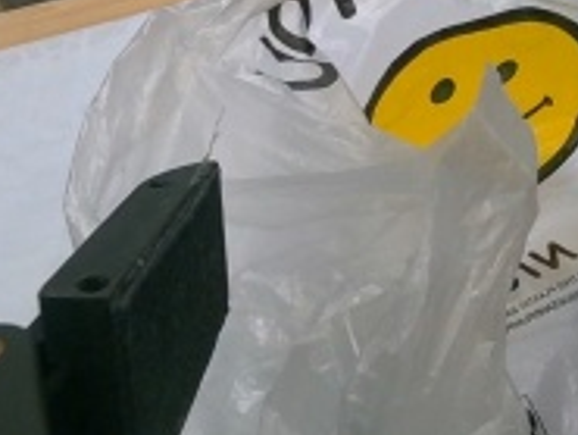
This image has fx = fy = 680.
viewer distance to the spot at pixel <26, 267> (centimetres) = 29.8
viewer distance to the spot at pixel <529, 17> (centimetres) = 23.7
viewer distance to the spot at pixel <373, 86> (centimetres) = 24.0
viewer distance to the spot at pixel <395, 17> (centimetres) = 23.1
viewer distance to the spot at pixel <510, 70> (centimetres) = 24.8
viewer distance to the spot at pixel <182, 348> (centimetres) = 8.7
